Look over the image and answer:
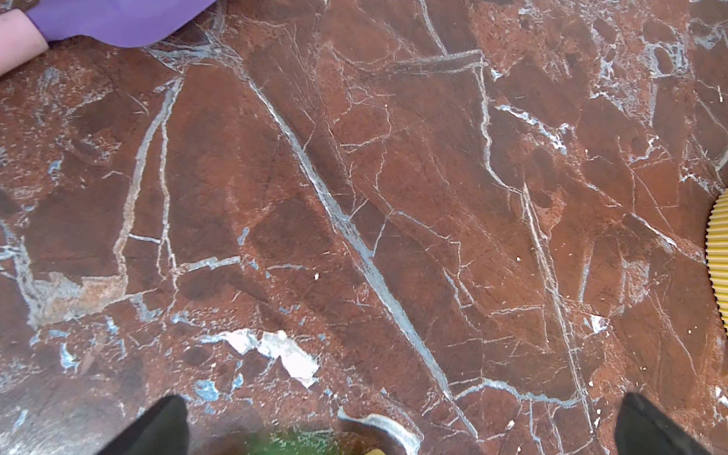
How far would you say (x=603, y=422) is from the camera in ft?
0.848

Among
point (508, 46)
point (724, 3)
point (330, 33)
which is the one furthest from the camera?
point (724, 3)

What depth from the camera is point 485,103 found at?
249 millimetres

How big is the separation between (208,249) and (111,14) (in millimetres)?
106

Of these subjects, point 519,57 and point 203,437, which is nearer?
point 203,437

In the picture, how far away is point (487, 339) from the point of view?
0.794 feet

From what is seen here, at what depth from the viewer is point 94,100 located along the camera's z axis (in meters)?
0.199

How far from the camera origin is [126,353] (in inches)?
7.86

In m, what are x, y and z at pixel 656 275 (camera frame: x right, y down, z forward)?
(0.196, 0.030, 0.275)

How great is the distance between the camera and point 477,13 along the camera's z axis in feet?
0.822

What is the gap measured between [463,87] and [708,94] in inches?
8.28

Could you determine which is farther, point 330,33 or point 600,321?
point 600,321

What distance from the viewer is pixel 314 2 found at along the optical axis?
0.740 ft

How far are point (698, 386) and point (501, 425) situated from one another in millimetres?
151

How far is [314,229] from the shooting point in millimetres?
221

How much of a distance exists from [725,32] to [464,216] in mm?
278

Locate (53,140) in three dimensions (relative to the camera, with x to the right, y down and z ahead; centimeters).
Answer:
(-13.3, -3.6, 19.5)

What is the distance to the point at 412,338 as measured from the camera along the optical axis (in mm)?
231

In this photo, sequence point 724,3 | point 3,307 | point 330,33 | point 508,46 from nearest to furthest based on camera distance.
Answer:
point 3,307, point 330,33, point 508,46, point 724,3

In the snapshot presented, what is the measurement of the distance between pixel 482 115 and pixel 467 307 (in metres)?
0.105

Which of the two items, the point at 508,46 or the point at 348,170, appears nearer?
the point at 348,170

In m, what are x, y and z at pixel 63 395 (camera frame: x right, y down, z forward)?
(-0.120, 0.062, 0.194)

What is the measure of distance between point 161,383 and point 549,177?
9.02 inches
